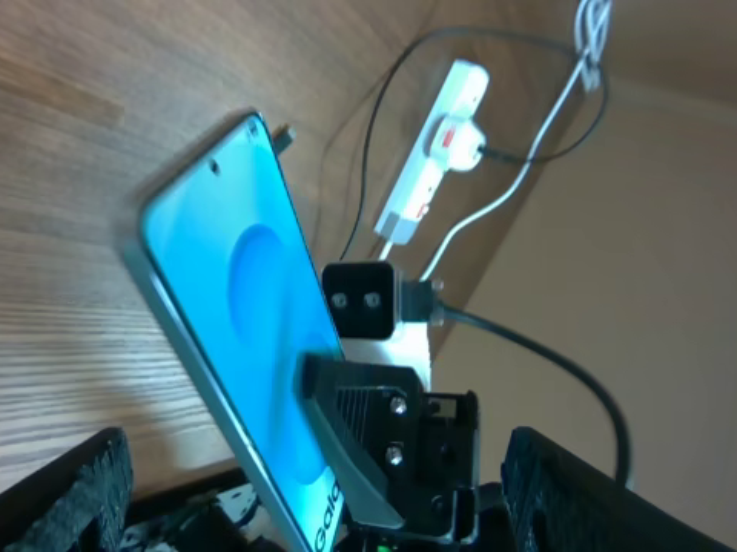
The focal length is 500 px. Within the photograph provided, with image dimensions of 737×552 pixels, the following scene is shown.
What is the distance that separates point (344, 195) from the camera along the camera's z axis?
496mm

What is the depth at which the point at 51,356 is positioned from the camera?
1.063ft

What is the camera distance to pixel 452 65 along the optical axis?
1.744 ft

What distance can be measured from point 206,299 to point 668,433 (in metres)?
0.845

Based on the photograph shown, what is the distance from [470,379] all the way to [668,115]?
538 mm

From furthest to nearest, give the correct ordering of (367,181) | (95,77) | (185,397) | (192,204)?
(367,181)
(185,397)
(95,77)
(192,204)

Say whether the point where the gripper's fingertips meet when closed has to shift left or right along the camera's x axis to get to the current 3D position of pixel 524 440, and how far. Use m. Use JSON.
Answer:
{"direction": "right", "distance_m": 0.038}

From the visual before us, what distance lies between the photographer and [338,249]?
21.03 inches

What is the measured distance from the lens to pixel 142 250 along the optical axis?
9.7cm

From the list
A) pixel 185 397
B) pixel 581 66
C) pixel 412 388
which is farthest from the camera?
pixel 581 66

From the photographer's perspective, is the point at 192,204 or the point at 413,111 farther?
the point at 413,111

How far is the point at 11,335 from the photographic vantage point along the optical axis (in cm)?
29.5

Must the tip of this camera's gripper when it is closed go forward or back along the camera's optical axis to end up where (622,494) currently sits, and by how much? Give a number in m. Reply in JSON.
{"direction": "back", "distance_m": 0.025}

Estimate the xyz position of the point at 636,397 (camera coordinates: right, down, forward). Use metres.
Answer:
(0.408, 0.187, 0.800)

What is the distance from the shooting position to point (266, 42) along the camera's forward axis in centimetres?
34.1

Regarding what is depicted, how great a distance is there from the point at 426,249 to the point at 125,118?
0.474 meters

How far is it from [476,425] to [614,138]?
2.596 ft

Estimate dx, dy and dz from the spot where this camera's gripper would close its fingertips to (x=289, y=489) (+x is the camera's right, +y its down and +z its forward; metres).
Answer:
(-0.015, 0.032, 0.057)

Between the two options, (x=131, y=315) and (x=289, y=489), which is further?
(x=131, y=315)

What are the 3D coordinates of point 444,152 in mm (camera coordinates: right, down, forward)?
(76, -126, 519)

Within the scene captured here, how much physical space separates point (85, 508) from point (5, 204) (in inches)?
10.05

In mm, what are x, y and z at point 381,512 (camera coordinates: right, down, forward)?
(5, 89, 188)

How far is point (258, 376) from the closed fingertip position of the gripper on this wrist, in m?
0.048

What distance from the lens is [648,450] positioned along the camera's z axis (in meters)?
0.784

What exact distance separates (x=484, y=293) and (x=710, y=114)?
435mm

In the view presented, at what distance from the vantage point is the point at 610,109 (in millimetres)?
873

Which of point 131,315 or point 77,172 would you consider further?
point 131,315
